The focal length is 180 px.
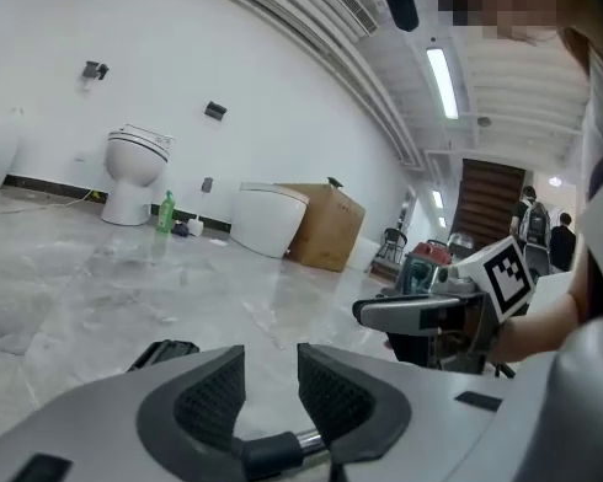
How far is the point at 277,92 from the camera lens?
1.78 m

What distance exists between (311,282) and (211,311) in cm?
67.8

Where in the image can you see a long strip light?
(443, 80)

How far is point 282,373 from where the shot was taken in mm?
266

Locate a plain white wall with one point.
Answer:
[185, 37]

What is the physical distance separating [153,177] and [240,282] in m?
0.78

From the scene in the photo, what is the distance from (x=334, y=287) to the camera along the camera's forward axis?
3.463 ft

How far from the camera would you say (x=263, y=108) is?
1742mm

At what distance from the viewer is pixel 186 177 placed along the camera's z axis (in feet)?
4.72

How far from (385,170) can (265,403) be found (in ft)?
13.90

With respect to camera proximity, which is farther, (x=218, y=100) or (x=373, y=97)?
(x=373, y=97)

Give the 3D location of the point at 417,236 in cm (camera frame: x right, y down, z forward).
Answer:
(380.8, -18.2, 580.3)

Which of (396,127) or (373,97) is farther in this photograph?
(396,127)

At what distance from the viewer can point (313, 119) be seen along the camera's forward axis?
7.185 ft

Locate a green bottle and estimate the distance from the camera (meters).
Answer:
[166, 212], 0.867 meters

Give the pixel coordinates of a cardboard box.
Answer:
(326, 228)

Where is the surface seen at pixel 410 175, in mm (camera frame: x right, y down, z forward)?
(2898, -1742, 4635)

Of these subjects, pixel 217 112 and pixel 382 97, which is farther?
pixel 382 97

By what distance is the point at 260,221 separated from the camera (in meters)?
1.28

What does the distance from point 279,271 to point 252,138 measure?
1.49 m

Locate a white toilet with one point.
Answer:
(132, 172)

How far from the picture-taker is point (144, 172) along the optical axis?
2.279 feet
